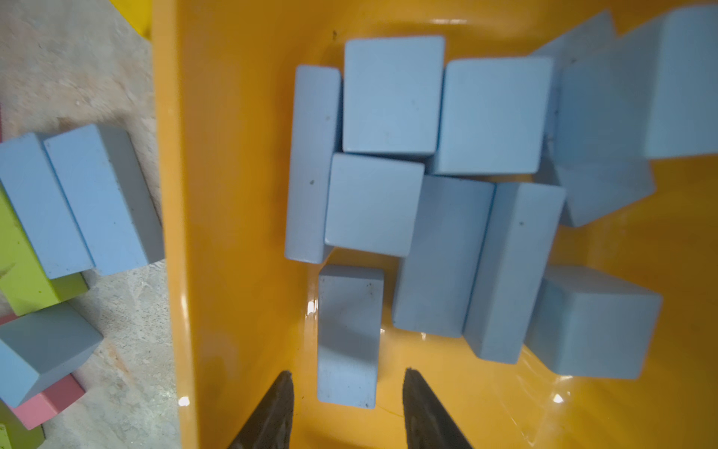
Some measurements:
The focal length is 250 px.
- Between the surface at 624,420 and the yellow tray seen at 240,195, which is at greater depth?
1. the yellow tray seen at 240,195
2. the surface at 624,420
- 2. the surface at 624,420
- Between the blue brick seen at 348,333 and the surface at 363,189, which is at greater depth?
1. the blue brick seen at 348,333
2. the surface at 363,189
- 1. the blue brick seen at 348,333
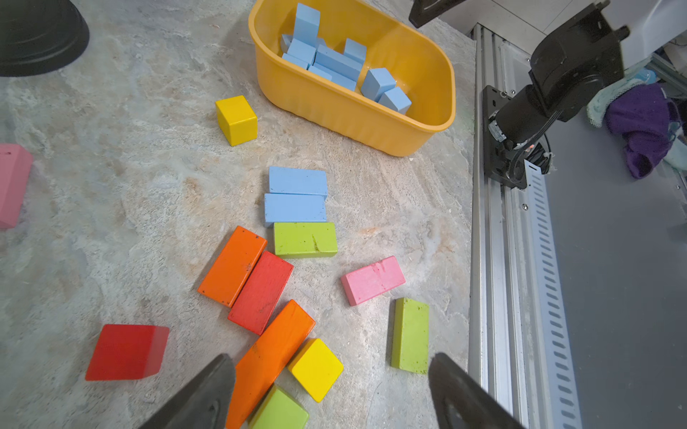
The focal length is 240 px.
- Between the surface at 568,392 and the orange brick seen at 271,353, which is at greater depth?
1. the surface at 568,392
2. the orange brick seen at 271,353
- 1. the surface at 568,392
